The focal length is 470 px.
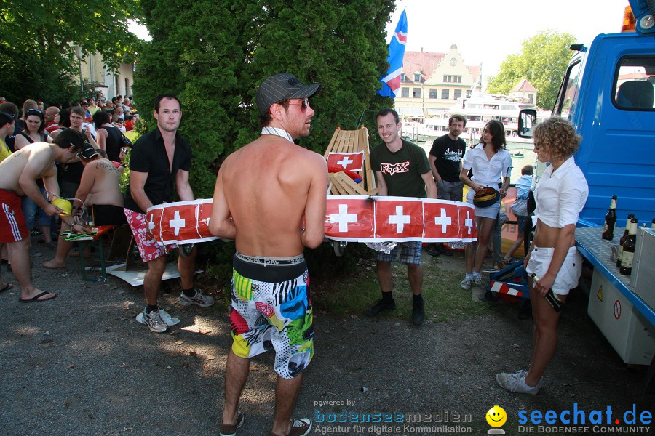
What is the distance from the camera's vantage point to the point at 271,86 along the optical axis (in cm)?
256

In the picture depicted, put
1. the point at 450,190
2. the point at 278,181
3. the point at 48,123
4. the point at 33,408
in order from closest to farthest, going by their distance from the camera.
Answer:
the point at 278,181, the point at 33,408, the point at 450,190, the point at 48,123

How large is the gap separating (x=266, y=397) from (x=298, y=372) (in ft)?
2.77

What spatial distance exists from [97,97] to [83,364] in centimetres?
1951

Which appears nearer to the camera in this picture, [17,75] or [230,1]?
[230,1]

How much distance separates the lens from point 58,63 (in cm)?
1727

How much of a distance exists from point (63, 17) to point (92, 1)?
1441mm

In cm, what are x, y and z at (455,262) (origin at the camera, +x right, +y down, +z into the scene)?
(191, 66, 694)

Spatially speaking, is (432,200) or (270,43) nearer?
(432,200)

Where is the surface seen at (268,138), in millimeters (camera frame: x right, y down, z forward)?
(-321, -437, 2564)

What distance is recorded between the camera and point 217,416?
10.3ft

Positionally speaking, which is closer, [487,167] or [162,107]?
[162,107]

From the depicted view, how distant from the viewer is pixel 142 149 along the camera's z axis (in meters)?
4.09

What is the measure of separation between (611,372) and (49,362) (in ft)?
15.0

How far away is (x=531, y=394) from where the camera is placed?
3449 mm

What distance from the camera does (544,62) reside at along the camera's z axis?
238 ft

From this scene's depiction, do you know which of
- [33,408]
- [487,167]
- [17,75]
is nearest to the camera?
[33,408]

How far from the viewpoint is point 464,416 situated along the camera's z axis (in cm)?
323

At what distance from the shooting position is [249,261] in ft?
8.59

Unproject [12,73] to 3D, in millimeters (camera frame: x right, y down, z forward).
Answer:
(-11168, -5114, 16547)

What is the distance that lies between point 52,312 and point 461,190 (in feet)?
18.5

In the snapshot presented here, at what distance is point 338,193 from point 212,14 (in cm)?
239

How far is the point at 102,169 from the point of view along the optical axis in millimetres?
5602
